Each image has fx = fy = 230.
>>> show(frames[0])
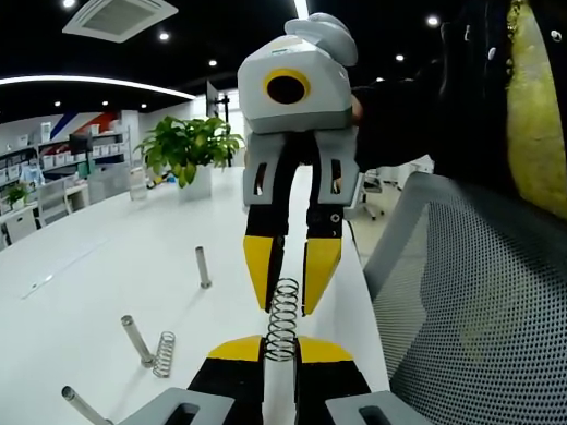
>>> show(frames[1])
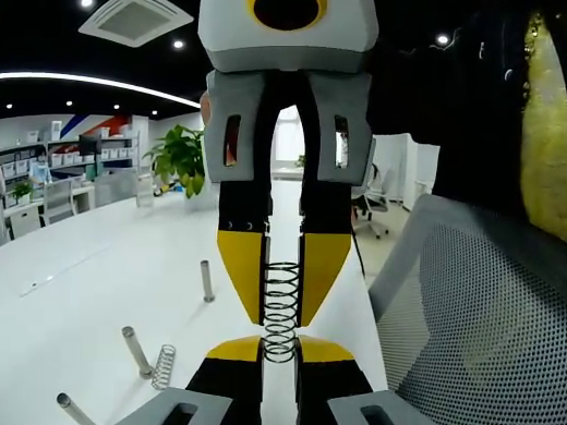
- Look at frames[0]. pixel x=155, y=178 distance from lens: 1.204 m.
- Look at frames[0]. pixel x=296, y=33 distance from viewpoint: 0.127 m.
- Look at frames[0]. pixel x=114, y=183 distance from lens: 2.735 m.
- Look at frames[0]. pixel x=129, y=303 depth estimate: 0.244 m.
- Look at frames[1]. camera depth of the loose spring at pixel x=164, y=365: 0.160 m.
